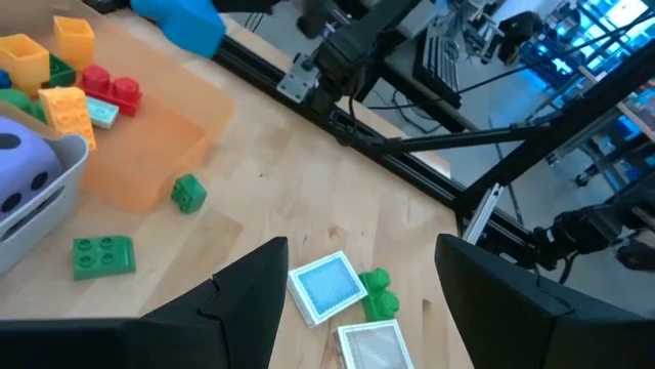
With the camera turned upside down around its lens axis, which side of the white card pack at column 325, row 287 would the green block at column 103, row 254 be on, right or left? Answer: right
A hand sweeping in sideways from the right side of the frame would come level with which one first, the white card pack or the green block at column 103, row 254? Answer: the white card pack
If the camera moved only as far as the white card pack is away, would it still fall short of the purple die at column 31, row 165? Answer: no
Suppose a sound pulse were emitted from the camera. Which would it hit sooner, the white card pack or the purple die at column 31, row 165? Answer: the purple die
